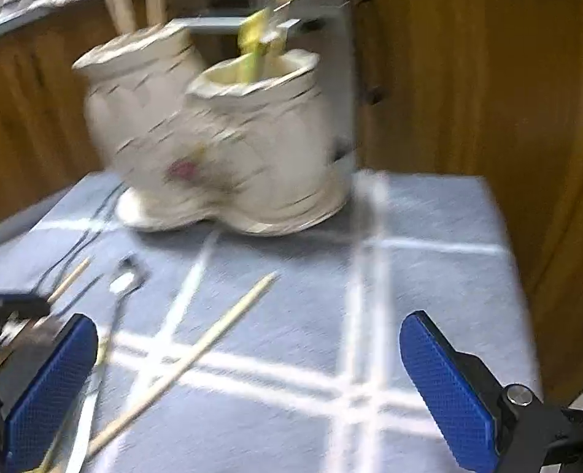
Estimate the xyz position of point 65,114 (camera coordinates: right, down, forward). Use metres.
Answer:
(-0.792, -0.431, 1.113)

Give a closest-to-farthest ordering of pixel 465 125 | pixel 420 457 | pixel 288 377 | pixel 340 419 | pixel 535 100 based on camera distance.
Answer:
pixel 420 457 → pixel 340 419 → pixel 288 377 → pixel 535 100 → pixel 465 125

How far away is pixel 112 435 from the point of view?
0.538 feet

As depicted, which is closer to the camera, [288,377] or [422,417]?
[422,417]

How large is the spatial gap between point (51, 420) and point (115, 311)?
0.175 metres

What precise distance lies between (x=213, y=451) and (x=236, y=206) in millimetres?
158

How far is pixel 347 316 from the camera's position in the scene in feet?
0.713

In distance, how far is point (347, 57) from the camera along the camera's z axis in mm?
449

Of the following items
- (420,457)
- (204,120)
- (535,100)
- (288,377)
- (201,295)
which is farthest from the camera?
(535,100)

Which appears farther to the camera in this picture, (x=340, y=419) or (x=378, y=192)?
(x=378, y=192)

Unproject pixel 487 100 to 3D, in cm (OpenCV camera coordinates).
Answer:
(19.9, -12.9, 32.2)

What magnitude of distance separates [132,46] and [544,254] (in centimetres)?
42.1

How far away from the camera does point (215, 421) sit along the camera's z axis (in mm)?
173

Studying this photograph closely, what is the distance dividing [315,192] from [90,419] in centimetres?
20.2

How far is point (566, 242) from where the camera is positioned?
31.1 centimetres

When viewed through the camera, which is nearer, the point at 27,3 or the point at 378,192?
the point at 378,192

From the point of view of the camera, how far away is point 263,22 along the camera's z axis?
0.763ft

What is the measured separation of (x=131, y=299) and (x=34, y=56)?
3.940 ft

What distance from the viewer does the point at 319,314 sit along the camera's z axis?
0.221 m

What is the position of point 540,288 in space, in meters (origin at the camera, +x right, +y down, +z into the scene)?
(0.285, 0.063, 0.359)

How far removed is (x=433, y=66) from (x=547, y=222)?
20.2 centimetres

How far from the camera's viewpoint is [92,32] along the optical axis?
3.380ft

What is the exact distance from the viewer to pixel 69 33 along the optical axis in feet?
3.210
